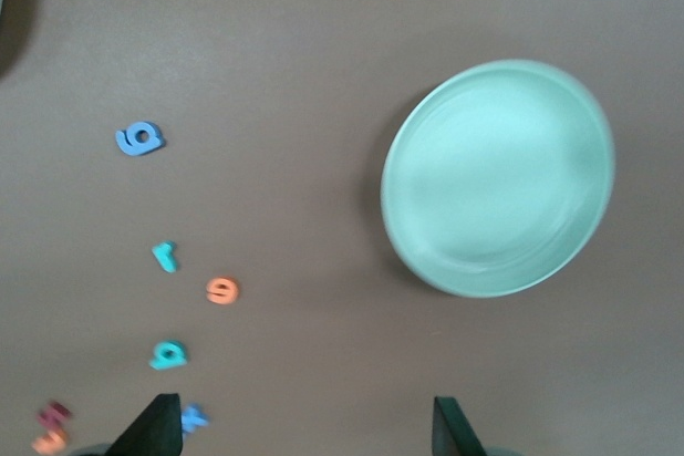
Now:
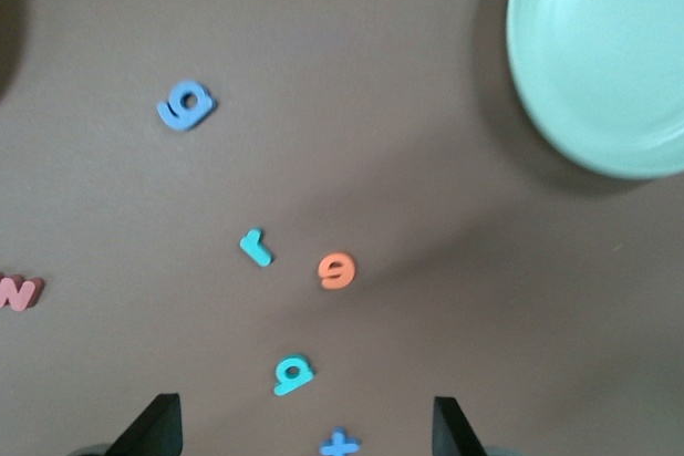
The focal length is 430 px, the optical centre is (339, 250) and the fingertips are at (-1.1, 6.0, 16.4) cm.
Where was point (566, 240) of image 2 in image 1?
[399, 315]
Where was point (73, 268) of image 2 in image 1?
[15, 227]
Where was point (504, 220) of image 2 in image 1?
[358, 288]
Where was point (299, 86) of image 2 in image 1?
[231, 151]
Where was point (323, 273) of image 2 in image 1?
[212, 290]
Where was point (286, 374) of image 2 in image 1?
[164, 355]
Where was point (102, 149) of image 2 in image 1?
[63, 148]
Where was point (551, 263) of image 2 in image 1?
[386, 328]
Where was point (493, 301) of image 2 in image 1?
[337, 343]
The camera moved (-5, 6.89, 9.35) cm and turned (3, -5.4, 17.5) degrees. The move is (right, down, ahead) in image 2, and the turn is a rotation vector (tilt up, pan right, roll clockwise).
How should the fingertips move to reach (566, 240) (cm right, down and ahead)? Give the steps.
Match in image 1: (399, 315)
Lens distortion: small
Without the rotation = (399, 315) rotated by (-3, 5.4, -17.5) degrees = (462, 311)
Parallax in x = 462 - 566 = -104 px
Pixels from centre = 462 - 339 = 123 px
Depth = (focal length × move right - pixels from centre × move ahead) / parallax = (430 × (-5) - 123 × 9.35) / (-104) = (-2150 - 1150.05) / (-104) = -3300.05 / (-104) = 31.7 cm
Right of the camera ≈ 16.9 cm
Down from the camera ≈ -0.7 cm
From the fingertips = (right, down, depth) - fingertips = (16.9, -0.7, 31.7) - (-1.1, 6.0, 16.4) = (18.0, -6.7, 15.3) cm
Between the fingers? no
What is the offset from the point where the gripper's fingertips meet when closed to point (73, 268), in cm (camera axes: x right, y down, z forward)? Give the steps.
Match in image 1: (15, 227)
Lens distortion: small
Without the rotation = (15, 227) rotated by (-3, 5.4, -17.5) degrees = (84, 337)
Parallax in y = 337 - 268 = 69 px
Pixels from centre = 337 - 250 = 87 px
Depth = (focal length × move down - pixels from centre × move ahead) / parallax = (430 × 6.89 - 87 × 9.35) / 69 = (2962.7 - 813.45) / 69 = 2149.25 / 69 = 31.1 cm
Right of the camera ≈ -19.4 cm
Down from the camera ≈ 1.3 cm
From the fingertips = (right, down, depth) - fingertips = (-19.4, 1.3, 31.1) - (-1.1, 6.0, 16.4) = (-18.3, -4.7, 14.7) cm
Between the fingers? no
